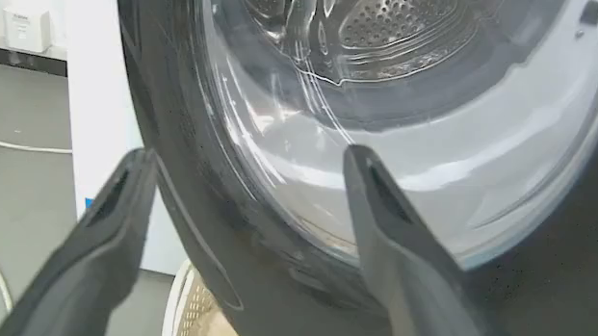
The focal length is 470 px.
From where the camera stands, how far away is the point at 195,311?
0.545m

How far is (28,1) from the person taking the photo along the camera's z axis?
101.0 cm

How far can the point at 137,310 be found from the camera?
64.1 cm

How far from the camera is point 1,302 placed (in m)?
0.609

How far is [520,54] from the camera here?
0.474m

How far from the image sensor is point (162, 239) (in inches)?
24.53
